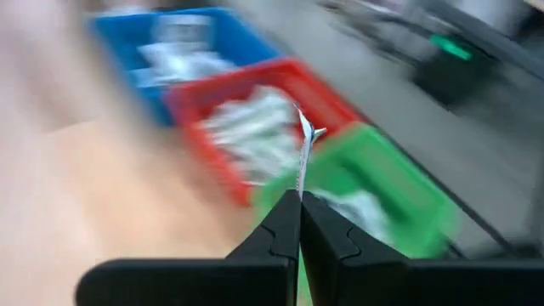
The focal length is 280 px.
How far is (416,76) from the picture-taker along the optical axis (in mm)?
2421

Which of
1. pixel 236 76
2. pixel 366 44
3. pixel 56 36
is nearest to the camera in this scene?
pixel 236 76

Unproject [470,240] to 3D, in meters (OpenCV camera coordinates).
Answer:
(1.098, 0.478, 1.514)

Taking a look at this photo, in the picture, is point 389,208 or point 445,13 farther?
point 445,13

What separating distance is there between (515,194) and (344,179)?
7.538 feet

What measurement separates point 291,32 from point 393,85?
98.3 centimetres

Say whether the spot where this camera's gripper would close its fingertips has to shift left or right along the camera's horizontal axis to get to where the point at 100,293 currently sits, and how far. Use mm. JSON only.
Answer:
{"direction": "left", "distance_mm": 33}

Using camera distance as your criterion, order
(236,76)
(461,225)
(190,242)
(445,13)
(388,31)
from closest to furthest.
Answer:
1. (190,242)
2. (236,76)
3. (461,225)
4. (445,13)
5. (388,31)

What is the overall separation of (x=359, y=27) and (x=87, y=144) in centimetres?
318.3

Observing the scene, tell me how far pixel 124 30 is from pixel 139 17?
0.065ft

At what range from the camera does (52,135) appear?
9.12 inches

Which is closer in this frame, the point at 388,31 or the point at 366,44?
the point at 366,44

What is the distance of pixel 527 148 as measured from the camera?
7.790 feet

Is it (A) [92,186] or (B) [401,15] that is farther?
(B) [401,15]

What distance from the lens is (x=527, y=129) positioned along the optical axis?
2.60m

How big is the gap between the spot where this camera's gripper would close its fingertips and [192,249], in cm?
13.4

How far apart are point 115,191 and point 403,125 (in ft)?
6.93

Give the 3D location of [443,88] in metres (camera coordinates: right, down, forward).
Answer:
(1.440, -0.547, 2.306)

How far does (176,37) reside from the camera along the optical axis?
1.006 ft

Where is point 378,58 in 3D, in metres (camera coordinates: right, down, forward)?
(1.000, -0.897, 2.582)

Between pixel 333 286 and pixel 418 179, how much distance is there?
22.5 cm

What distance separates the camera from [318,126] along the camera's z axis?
1.016 feet

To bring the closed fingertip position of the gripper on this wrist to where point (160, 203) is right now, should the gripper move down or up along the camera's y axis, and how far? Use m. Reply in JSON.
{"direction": "down", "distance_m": 0.022}

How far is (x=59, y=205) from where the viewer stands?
20.1cm

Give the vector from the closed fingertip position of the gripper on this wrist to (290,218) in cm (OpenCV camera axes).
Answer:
(-0.5, 0.0, -3.0)

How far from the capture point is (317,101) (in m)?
0.30

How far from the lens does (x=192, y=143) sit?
24.4 cm
